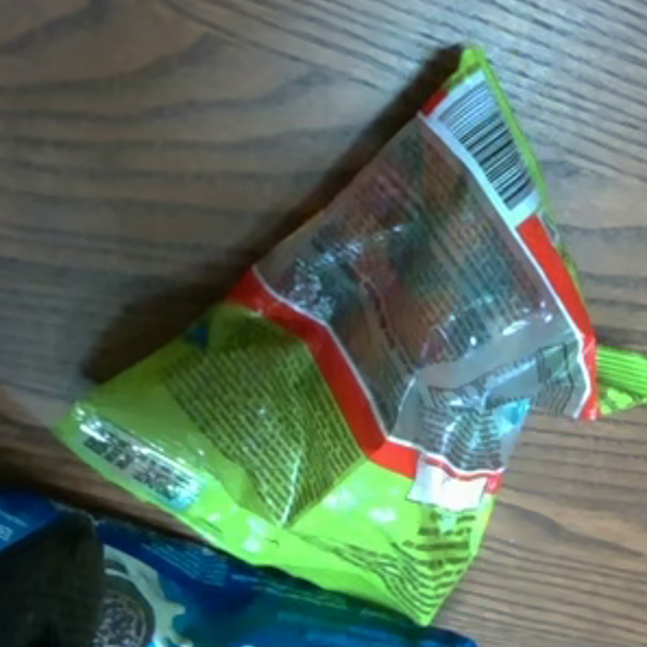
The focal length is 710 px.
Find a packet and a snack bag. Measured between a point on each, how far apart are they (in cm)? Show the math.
Packet: at (214, 621), depth ~ 22.5 cm
Snack bag: at (312, 425), depth ~ 20.3 cm
Difference in the image plane ~ 7.5 cm
Depth difference = 22.5 - 20.3 = 2.2 cm
Straight-line distance = sqrt(difference in the image plane**2 + depth difference**2) = sqrt(7.5**2 + 2.2**2) = 7.8 cm
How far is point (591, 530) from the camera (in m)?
0.28
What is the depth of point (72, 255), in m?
0.21
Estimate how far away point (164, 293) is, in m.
0.22
